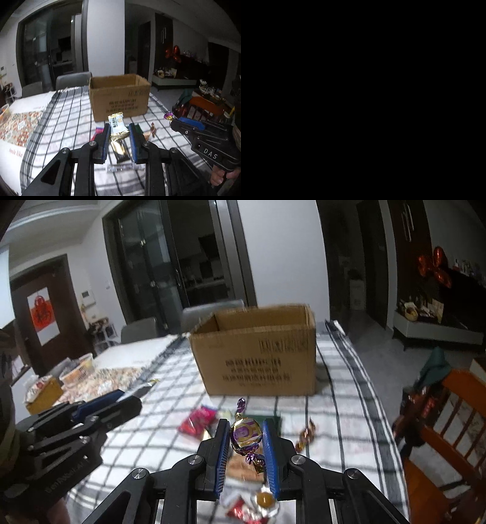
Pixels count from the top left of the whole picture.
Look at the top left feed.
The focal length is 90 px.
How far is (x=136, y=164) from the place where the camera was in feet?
0.690

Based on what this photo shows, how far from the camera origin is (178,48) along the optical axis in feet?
6.594

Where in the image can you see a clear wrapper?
(120, 167)

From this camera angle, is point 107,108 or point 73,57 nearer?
point 107,108

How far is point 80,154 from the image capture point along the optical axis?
6.1cm

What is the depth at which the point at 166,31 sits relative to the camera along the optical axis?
178.7 cm

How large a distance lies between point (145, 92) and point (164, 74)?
88.91 inches

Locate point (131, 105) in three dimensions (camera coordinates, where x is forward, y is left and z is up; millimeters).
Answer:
(367, -46, -12)

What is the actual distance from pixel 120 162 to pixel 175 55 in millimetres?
2856

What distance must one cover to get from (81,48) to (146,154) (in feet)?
5.237

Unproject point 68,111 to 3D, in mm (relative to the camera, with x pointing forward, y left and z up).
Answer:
(442, 276, -45)

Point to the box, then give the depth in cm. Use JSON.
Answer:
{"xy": [119, 96], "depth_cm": 33.1}

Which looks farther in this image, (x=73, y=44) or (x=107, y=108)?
(x=73, y=44)

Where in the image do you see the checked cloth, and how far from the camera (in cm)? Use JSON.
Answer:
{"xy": [68, 120], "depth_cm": 37.7}

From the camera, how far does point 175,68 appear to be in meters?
2.296

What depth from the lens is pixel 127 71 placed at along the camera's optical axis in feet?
11.472

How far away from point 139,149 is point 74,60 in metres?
1.796

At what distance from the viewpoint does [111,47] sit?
1260 millimetres

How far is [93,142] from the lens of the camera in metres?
0.078

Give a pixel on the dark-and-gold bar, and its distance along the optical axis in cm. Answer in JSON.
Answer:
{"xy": [120, 149], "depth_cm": 25.0}

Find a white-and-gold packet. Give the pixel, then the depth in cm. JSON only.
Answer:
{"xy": [118, 126], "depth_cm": 12.5}

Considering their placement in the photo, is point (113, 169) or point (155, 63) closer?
point (113, 169)
